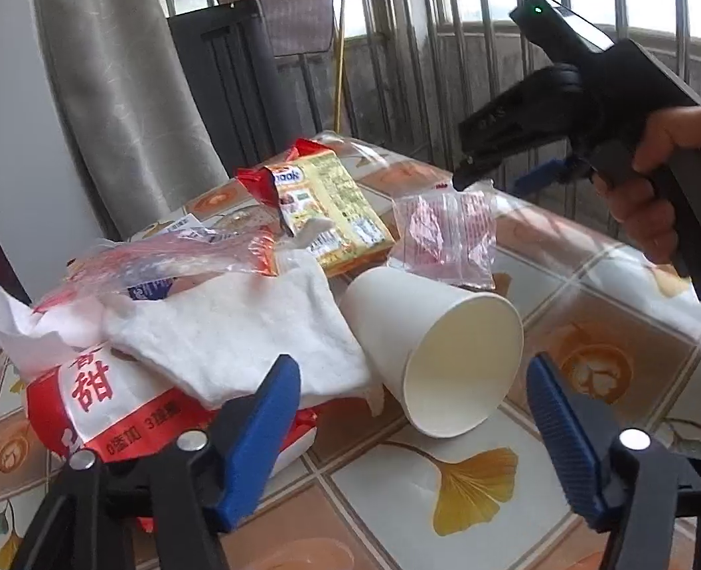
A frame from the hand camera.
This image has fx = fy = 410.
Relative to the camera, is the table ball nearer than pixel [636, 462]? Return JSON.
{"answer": null}
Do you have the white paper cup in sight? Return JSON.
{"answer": true}
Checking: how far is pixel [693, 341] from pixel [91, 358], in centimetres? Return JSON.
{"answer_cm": 32.3}
